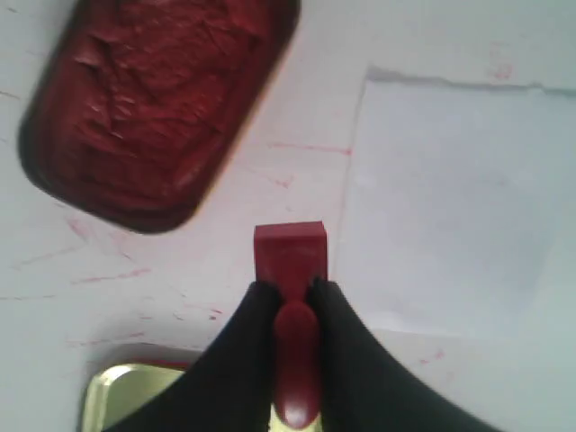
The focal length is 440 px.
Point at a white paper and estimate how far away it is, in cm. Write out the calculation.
Location: (463, 177)
Edges: (445, 333), (468, 88)
Apparent size = sqrt((468 - 445)^2 + (333 - 88)^2) = 246 px
Actual size ≈ 12.7 cm
Distance = focal length * actual size / apparent size = 440 * 12.7 / 246 = 22.7 cm
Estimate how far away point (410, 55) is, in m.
0.208
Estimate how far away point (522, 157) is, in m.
0.219
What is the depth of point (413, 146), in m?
0.217
